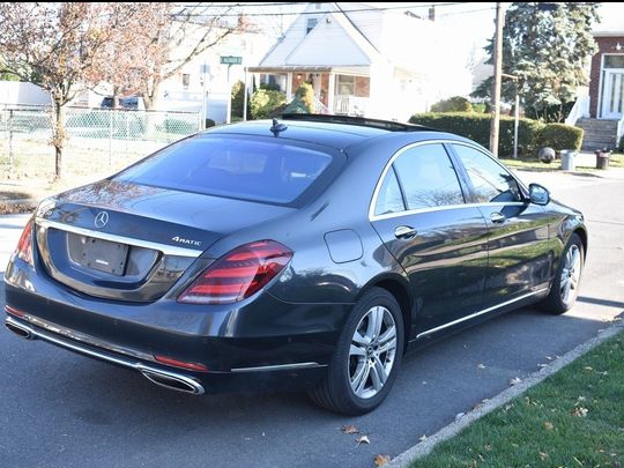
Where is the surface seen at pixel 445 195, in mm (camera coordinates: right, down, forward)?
(909, -260, 5724)

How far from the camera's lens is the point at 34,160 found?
57.9 feet

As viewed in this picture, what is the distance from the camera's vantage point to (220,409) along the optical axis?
484 cm

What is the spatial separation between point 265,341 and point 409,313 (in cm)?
130

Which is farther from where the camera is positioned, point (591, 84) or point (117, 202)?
point (591, 84)

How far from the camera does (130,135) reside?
21.2 meters

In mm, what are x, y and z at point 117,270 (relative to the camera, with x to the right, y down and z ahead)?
(-1009, 192, 4310)

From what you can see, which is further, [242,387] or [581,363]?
[581,363]

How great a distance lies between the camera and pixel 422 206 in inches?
213

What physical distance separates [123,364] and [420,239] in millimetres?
1998

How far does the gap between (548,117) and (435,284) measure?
36871mm

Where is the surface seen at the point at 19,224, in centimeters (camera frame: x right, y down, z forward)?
(-400, -13, 1136)

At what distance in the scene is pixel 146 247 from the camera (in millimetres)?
4211

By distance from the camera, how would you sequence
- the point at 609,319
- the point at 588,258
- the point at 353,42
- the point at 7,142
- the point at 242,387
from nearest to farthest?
the point at 242,387
the point at 609,319
the point at 588,258
the point at 7,142
the point at 353,42

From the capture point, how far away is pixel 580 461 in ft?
13.4

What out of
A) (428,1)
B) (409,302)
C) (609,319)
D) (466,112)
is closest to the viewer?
(428,1)

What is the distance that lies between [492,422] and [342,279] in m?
1.15

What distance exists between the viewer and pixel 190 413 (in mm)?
4758

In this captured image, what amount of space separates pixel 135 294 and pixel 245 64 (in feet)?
141

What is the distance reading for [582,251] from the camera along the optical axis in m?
7.88

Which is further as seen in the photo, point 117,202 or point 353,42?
point 353,42

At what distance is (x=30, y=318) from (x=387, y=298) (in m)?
2.04

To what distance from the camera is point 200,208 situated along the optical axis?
4.49 metres
